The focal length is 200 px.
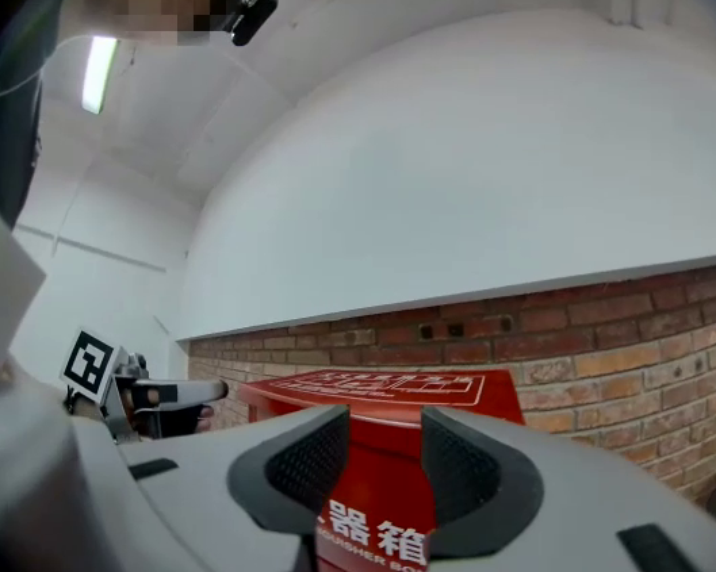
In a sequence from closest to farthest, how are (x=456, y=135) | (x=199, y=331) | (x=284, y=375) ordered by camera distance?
1. (x=456, y=135)
2. (x=284, y=375)
3. (x=199, y=331)

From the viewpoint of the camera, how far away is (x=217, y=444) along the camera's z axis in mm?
55

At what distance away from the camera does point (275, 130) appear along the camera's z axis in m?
1.33

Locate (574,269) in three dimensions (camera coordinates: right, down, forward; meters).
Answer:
(0.366, -0.035, 0.238)

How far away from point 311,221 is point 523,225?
1.967ft

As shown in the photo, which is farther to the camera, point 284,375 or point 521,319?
point 284,375

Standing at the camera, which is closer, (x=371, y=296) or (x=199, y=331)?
(x=371, y=296)

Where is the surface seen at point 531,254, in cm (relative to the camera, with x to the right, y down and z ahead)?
(30.7, -6.1, 28.9)

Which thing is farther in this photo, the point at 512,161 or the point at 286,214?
the point at 286,214

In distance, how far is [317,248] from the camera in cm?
61.9

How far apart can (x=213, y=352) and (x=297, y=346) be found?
0.97 m

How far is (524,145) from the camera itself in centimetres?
33.1

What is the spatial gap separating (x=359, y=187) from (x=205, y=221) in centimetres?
197.6

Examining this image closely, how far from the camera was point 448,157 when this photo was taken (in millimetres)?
439

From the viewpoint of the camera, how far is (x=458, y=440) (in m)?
0.06

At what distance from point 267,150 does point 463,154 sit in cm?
135.6

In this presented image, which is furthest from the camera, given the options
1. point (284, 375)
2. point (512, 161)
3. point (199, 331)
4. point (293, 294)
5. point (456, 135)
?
point (199, 331)

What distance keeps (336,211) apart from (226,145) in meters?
1.89

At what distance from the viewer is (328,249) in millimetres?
590

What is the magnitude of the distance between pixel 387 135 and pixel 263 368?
1.05m

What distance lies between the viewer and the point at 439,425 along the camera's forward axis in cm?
7.6

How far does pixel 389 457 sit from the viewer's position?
0.13 meters

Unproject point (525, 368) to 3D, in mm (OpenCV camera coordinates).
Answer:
(365, 180, 339)
